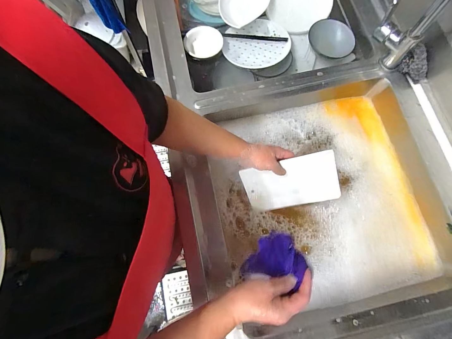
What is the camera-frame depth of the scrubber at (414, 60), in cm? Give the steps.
Edges: (423, 42), (401, 73)
True size parallel to the image plane ~ 9.2 cm
Size in pixels = sqrt((423 - 401)**2 + (73 - 42)**2) = 38 px
Focal length ~ 230 px
Depth = focal length * true size / size in pixels = 230 * 9.2 / 38 = 55.7 cm
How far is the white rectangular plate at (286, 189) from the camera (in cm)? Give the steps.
Edges: (244, 188), (337, 172)
True size parallel to the image plane ~ 23.0 cm
Size in pixels = sqrt((337 - 244)**2 + (188 - 172)**2) = 94 px
Depth = focal length * true size / size in pixels = 230 * 23.0 / 94 = 56.3 cm
